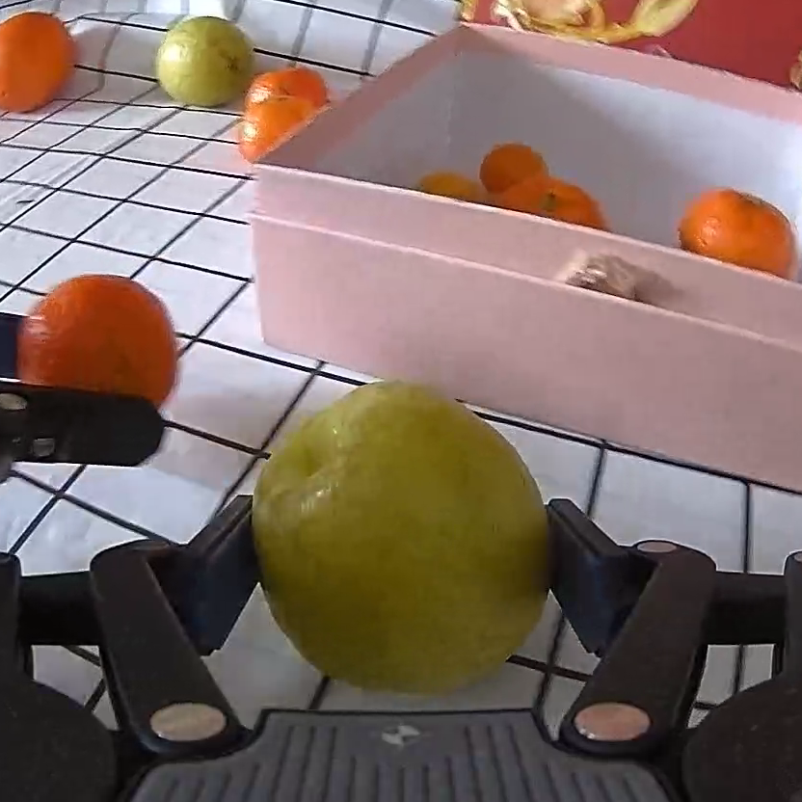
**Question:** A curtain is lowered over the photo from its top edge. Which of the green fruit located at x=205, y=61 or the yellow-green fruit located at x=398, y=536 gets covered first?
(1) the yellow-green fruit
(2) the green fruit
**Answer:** 2

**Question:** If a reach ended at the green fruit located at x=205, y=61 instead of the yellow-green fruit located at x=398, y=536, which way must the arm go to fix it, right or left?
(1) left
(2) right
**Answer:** 2

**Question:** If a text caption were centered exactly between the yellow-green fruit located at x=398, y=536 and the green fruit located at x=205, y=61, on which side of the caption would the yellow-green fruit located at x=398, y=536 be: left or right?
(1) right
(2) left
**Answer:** 1

